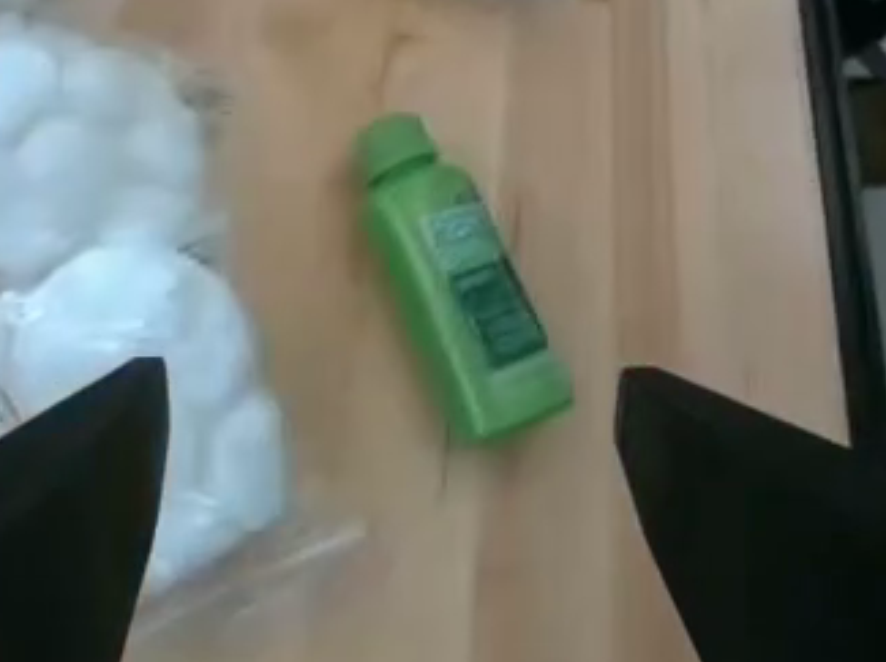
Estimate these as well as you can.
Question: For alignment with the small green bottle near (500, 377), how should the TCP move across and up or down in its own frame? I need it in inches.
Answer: Move 1.6 inches right and 2.4 inches down.

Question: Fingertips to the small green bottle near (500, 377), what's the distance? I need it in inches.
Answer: That's about 5.5 inches.

